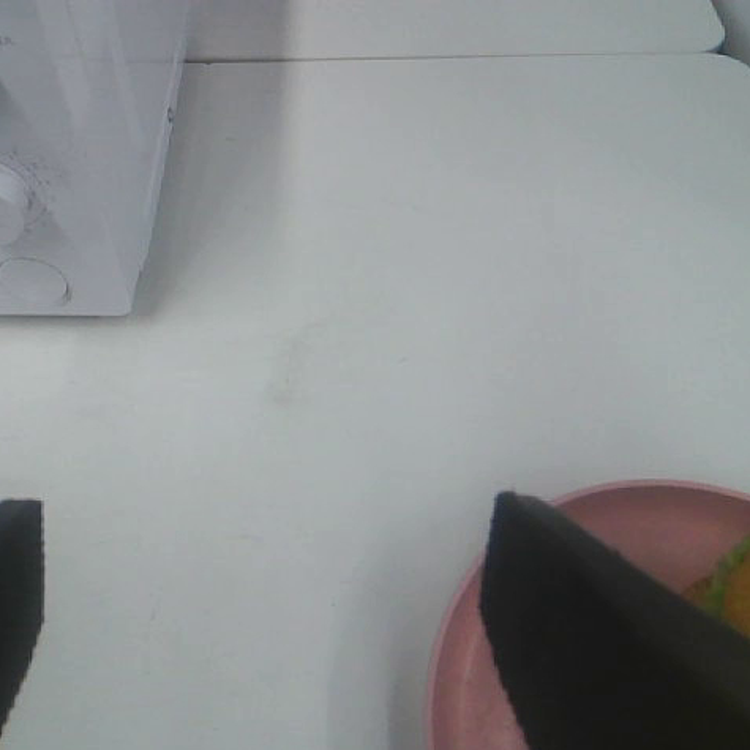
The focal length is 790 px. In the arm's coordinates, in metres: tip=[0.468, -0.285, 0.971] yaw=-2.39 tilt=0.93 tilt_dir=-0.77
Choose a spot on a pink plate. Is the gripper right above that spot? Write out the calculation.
Pink plate: at (668, 520)
Spot straight below the gripper: (285, 735)
Error right in the picture: about 0.167 m
Error up in the picture: about 0.081 m
Picture right, in the arm's axes = (cos(yaw), sin(yaw)) = (cos(-2.39), sin(-2.39)) = (-0.731, -0.683)
Picture up, in the arm's axes = (-sin(yaw), cos(yaw)) = (0.683, -0.731)
Move = error right * picture right + error up * picture up = 0.167 * (-0.731, -0.683) + 0.081 * (0.683, -0.731) = (-0.067, -0.173) m
Target = tip + move = (0.468, -0.285) + (-0.067, -0.173) = (0.401, -0.458) m
Distance to move = sqrt((-0.067)^2 + (-0.173)^2) = 0.186 m
Lined up (within 0.02 m)? 0.186 >= 0.02, so no
